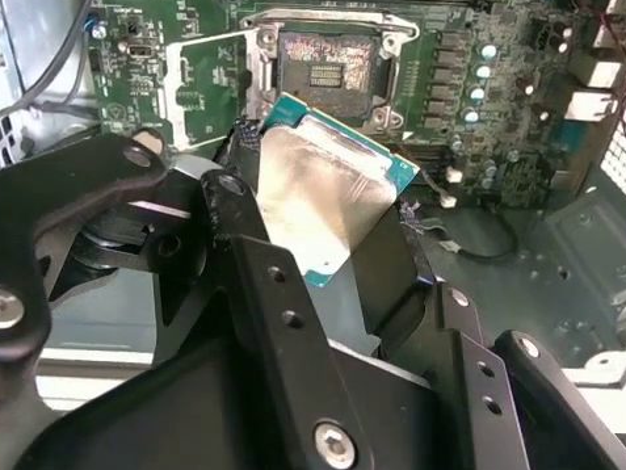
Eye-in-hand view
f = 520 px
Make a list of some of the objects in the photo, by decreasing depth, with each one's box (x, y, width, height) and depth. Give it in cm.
black cable: [35, 101, 63, 20]; 34.9 cm
black cable: [457, 209, 63, 54]; 33.2 cm
metal CPU socket: [278, 32, 104, 90]; 31.2 cm

